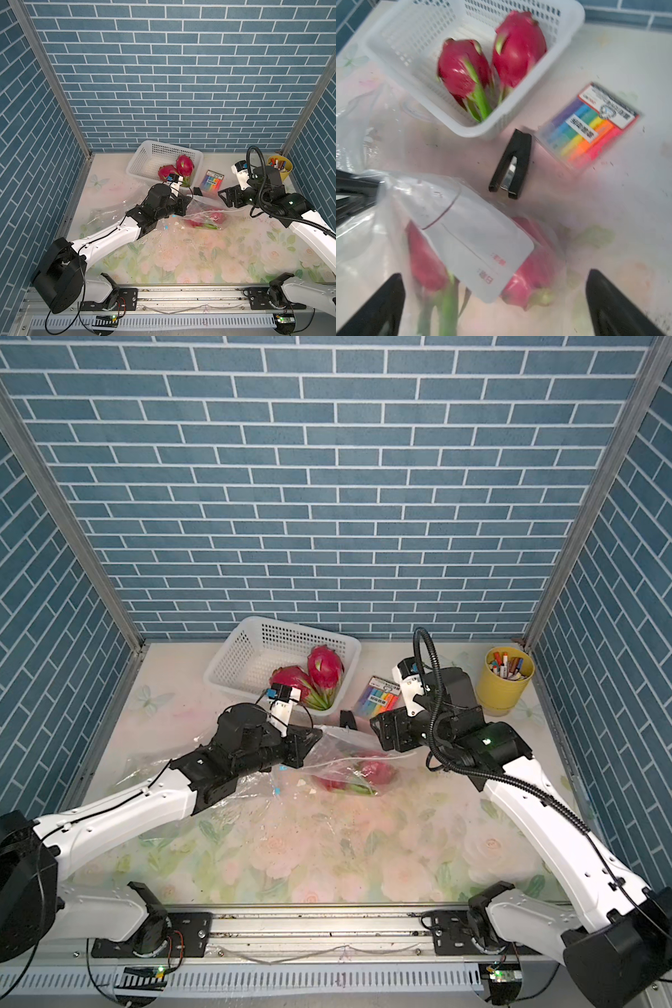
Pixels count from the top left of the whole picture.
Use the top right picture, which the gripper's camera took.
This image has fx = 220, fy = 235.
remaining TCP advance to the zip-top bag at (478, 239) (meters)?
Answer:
0.076 m.
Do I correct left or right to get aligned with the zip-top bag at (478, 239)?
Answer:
Left, no doubt.
